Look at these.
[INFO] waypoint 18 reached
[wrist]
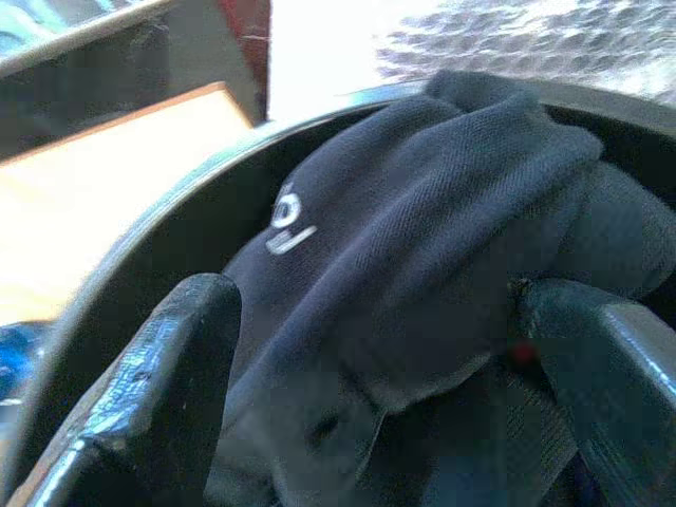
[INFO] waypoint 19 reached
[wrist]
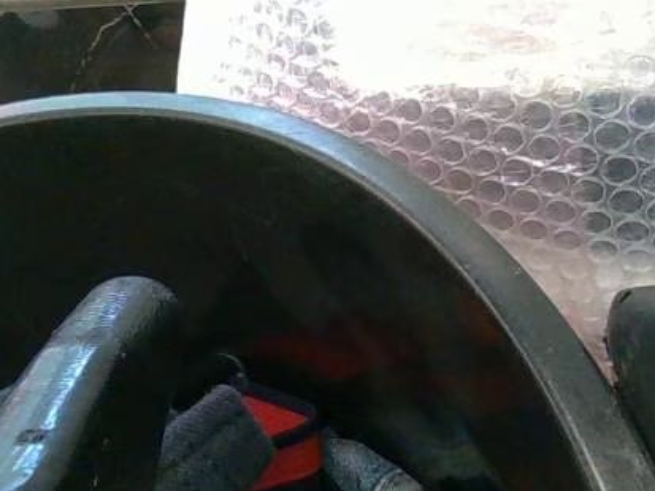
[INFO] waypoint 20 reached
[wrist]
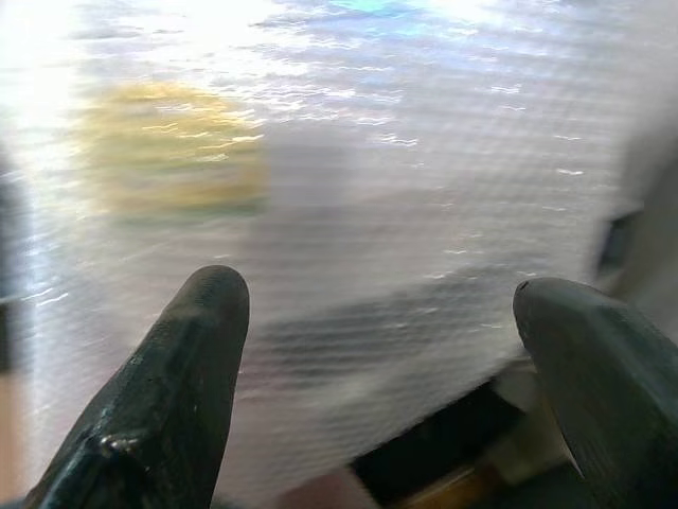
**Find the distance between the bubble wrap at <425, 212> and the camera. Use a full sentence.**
The photo places the bubble wrap at <425, 212> at a depth of 0.192m.

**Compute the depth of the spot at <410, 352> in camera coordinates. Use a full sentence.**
Looking through the camera, the spot at <410, 352> is about 0.239m away.

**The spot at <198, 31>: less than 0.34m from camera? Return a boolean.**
true

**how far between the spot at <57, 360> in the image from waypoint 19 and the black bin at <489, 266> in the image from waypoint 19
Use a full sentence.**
The black bin at <489, 266> in the image from waypoint 19 lies at a distance from the spot at <57, 360> in the image from waypoint 19 of about 0.079m.

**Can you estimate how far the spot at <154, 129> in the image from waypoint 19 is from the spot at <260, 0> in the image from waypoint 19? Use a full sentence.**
The direct distance between the spot at <260, 0> in the image from waypoint 19 and the spot at <154, 129> in the image from waypoint 19 works out to 0.052m.

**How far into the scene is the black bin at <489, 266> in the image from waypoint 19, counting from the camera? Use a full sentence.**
The distance between the lens and the black bin at <489, 266> in the image from waypoint 19 is 0.122m.

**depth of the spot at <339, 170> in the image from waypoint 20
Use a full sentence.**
Along the camera's viewing axis, the spot at <339, 170> in the image from waypoint 20 is 0.171m out.

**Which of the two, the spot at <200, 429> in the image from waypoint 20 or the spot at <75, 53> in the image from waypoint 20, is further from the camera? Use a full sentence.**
Out of the spot at <200, 429> in the image from waypoint 20 and the spot at <75, 53> in the image from waypoint 20, the one further from the camera is the spot at <75, 53> in the image from waypoint 20.

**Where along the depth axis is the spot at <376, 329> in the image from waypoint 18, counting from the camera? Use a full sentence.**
The spot at <376, 329> in the image from waypoint 18 has a depth from the camera of 0.103m.

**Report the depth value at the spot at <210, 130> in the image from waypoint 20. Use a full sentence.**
The spot at <210, 130> in the image from waypoint 20 is at a depth of 0.151m.

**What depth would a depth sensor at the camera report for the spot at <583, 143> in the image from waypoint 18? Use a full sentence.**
The distance between the lens and the spot at <583, 143> in the image from waypoint 18 is 0.101m.

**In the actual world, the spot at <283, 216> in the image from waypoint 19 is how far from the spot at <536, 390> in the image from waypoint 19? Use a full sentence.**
The estimated distance from the spot at <536, 390> in the image from waypoint 19 to the spot at <283, 216> in the image from waypoint 19 is 0.083m.

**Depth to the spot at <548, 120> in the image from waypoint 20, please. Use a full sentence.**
The estimated depth of the spot at <548, 120> in the image from waypoint 20 from the camera is 0.188m.

